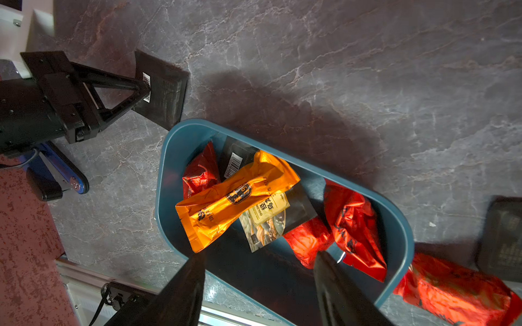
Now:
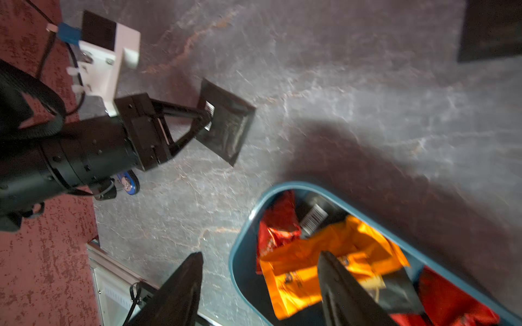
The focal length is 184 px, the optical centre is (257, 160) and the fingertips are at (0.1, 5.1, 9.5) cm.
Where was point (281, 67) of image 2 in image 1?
[177, 33]
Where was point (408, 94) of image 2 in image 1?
[277, 31]
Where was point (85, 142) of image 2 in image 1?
out of view
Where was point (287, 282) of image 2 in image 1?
[200, 219]
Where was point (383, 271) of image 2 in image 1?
[278, 189]
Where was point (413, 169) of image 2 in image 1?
[297, 97]
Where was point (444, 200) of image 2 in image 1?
[326, 118]
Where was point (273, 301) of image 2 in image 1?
[191, 239]
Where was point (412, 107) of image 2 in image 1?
[282, 42]
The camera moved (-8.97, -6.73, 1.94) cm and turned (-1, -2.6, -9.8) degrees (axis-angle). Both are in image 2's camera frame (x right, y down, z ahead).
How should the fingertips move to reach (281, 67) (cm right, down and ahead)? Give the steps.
Match in image 1: (177, 33)
Lens distortion: small
With the camera's turn undone = (177, 33) rotated by (1, 2.6, 9.8) degrees = (209, 19)
Parallax in x = 209 - 281 = -72 px
Pixels from centre = 209 - 257 = -48 px
Depth = (focal length * move right - pixels from centre * move ahead) / parallax = (184 * (-8.97) - (-48) * 1.94) / (-72) = (-1650.48 - (-93.12)) / (-72) = -1557.36 / (-72) = 21.6 cm
Right of the camera ~ 2.8 cm
Down from the camera ~ -10.2 cm
From the fingertips = (right, down, depth) - fingertips = (2.8, -10.2, 21.6) - (0.1, 5.1, 9.5) = (2.7, -15.3, 12.1) cm
Would the fingertips close on that exact spot? no
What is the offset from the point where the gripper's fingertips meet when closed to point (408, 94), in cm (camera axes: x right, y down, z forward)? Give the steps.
Match in image 1: (277, 31)
Lens distortion: small
With the camera's turn undone = (277, 31) rotated by (1, 2.6, 9.8) degrees = (308, 31)
Parallax in x = 308 - 408 = -100 px
Pixels from centre = 308 - 257 = 51 px
Depth = (focal length * move right - pixels from centre * move ahead) / parallax = (184 * (-8.97) - 51 * 1.94) / (-100) = (-1650.48 - 98.94) / (-100) = -1749.42 / (-100) = 17.5 cm
Right of the camera ~ 14.4 cm
Down from the camera ~ -5.8 cm
From the fingertips = (right, down, depth) - fingertips = (14.4, -5.8, 17.5) - (0.1, 5.1, 9.5) = (14.3, -10.9, 8.0) cm
Would the fingertips close on that exact spot? no
